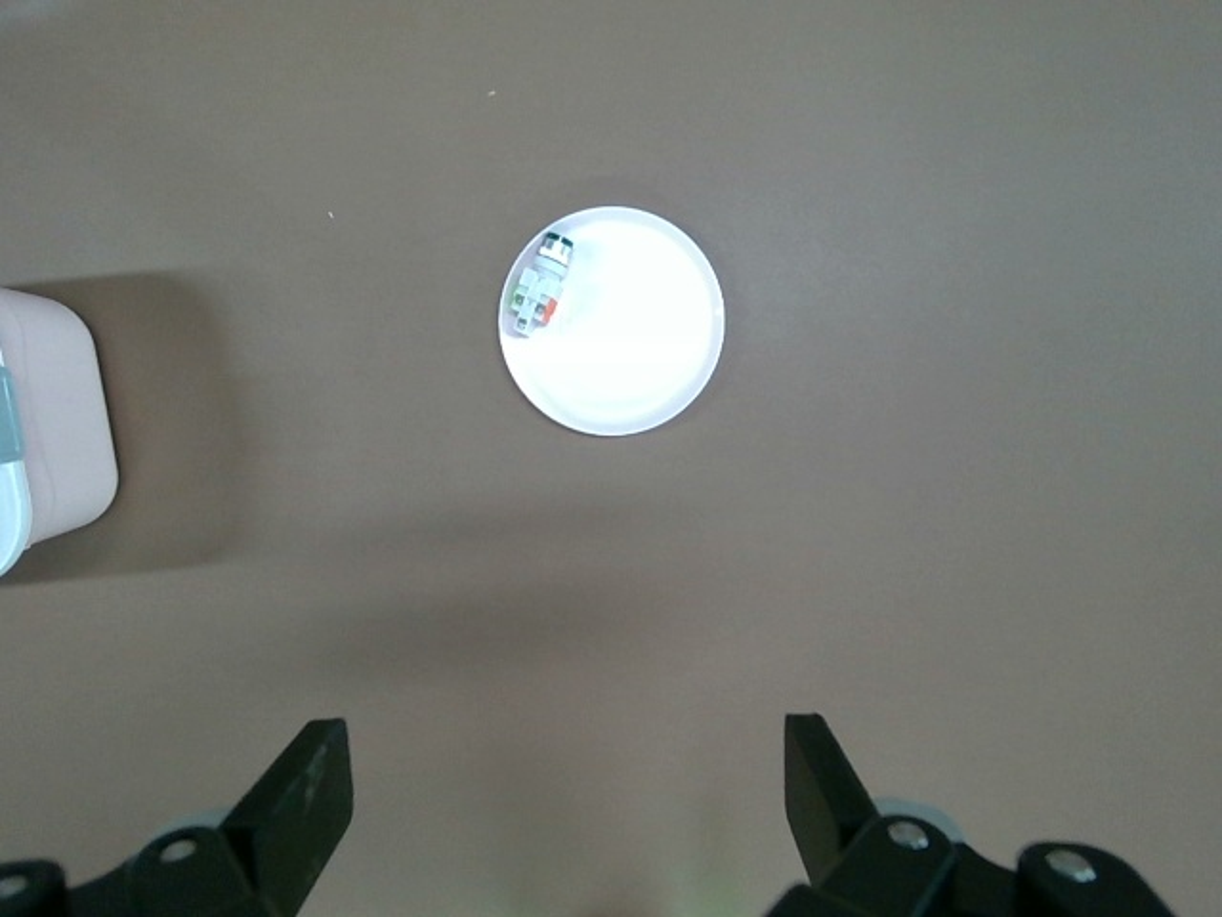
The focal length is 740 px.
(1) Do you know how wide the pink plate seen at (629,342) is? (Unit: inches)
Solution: 7.3 inches
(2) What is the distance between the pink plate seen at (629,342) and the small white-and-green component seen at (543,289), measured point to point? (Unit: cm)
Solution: 8.6 centimeters
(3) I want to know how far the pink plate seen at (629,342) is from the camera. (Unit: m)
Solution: 0.620 meters
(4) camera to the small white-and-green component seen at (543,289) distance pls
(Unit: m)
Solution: 0.583 meters
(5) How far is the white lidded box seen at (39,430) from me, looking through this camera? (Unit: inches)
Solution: 21.3 inches
